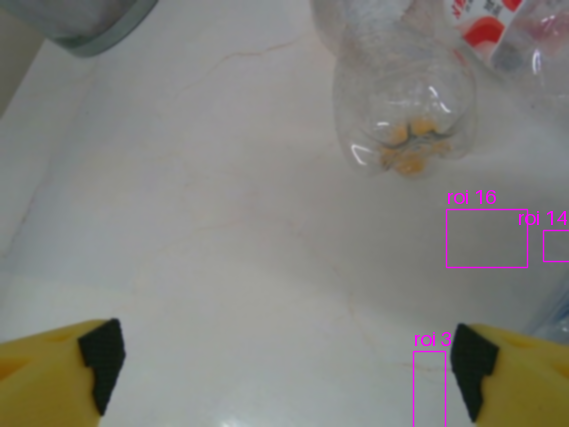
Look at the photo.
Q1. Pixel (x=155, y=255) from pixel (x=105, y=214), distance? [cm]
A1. 8.6 cm

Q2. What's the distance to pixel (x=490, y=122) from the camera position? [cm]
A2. 19.8 cm

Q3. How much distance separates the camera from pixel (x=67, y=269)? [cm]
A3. 32.9 cm

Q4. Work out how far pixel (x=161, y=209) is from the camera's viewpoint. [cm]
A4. 29.7 cm

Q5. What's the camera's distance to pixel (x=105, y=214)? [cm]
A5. 32.9 cm

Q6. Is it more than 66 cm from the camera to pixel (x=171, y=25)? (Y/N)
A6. N

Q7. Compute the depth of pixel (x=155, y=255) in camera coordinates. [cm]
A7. 28.3 cm

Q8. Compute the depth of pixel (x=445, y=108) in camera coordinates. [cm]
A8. 15.5 cm

